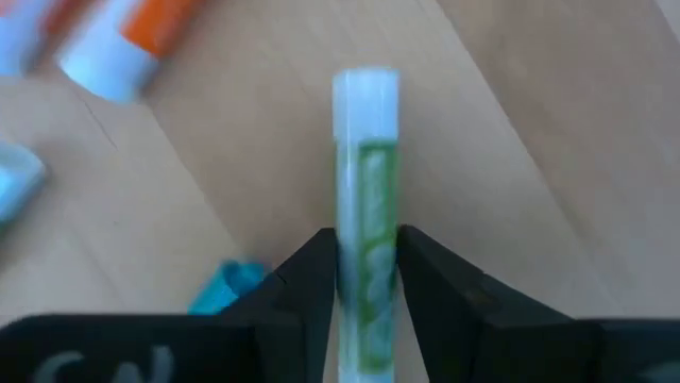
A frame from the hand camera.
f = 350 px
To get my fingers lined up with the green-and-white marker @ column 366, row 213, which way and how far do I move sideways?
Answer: 3 millimetres to the left
